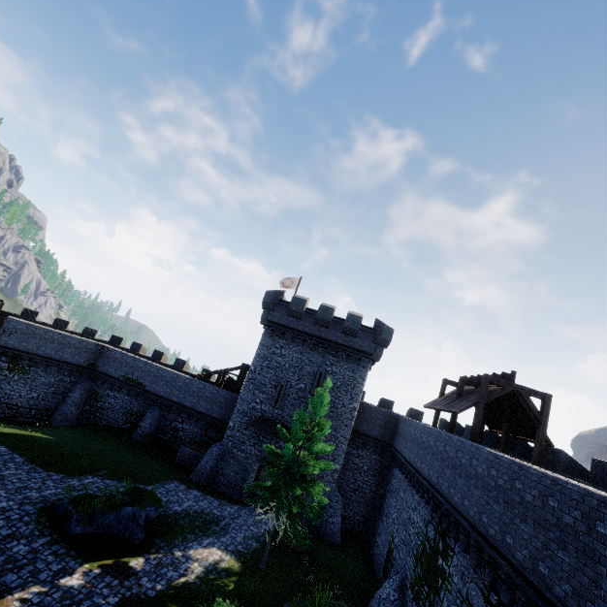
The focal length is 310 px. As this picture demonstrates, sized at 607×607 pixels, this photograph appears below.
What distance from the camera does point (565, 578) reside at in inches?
266

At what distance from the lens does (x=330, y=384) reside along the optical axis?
1873 cm

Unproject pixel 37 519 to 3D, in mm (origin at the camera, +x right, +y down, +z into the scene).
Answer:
(-12141, 9926, 13889)

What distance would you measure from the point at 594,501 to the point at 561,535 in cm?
128

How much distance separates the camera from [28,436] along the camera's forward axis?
72.3 ft

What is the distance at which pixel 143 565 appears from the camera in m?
13.8

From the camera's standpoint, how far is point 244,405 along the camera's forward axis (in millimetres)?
26445

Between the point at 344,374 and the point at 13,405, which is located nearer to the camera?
the point at 344,374

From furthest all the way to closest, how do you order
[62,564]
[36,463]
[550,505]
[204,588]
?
[36,463] > [204,588] > [62,564] > [550,505]

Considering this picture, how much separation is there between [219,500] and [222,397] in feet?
30.1

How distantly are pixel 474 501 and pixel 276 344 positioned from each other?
61.9ft

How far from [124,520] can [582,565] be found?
17.5 metres

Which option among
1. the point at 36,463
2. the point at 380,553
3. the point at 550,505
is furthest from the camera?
the point at 380,553

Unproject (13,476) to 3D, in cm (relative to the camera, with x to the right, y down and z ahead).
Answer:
(-1563, 942, 1641)

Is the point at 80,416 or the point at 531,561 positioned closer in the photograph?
the point at 531,561

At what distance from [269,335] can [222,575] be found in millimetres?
16531

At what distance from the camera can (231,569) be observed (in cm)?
1578

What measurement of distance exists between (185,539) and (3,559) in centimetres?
798

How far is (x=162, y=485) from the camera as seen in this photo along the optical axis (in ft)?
71.1

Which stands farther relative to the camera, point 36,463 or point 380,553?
point 380,553

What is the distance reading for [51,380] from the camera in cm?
3038

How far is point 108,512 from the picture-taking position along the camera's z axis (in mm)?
14788

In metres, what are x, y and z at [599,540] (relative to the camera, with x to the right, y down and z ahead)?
(6.00, 4.85, 6.29)
